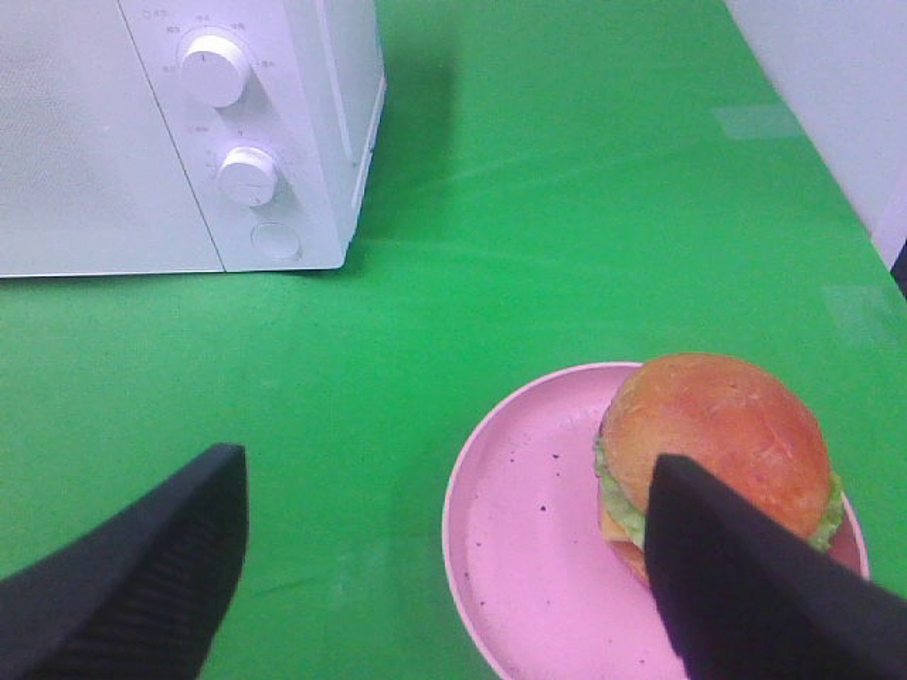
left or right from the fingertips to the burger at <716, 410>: right
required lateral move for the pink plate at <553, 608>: right
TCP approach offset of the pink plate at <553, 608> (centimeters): 19
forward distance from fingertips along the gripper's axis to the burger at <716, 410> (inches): 7
